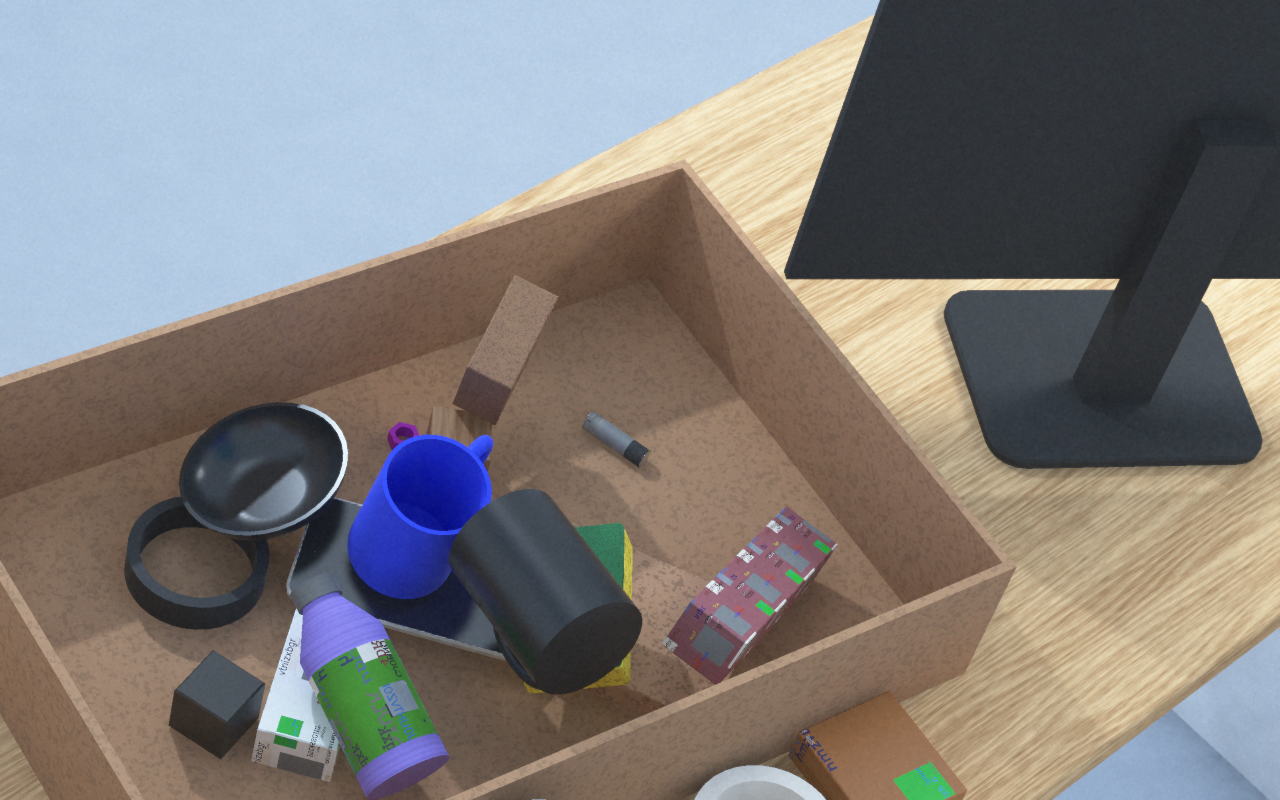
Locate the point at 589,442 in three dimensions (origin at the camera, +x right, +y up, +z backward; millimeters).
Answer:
(-35, -30, -2153)

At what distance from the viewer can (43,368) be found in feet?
6.369

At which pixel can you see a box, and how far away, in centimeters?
[749, 595], 197.5 centimeters

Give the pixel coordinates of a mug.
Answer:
(544, 593)

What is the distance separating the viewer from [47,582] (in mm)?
1978

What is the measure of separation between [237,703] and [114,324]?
119.0 centimetres

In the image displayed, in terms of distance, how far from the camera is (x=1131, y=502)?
2.227 meters

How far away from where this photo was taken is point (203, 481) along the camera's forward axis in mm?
2020

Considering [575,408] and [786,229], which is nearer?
[575,408]

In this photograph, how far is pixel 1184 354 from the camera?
2.325m

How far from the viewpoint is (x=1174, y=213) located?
211.9cm

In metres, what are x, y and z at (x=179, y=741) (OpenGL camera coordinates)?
(-0.289, -0.214, -1.920)

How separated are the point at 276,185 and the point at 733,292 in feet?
3.687

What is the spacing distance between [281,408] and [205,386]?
0.057 m

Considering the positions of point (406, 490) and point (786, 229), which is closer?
point (406, 490)

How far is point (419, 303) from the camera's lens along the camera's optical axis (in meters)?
2.122

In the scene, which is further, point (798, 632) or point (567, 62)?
point (567, 62)

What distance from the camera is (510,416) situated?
215.3 centimetres

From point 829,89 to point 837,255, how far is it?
1.182ft
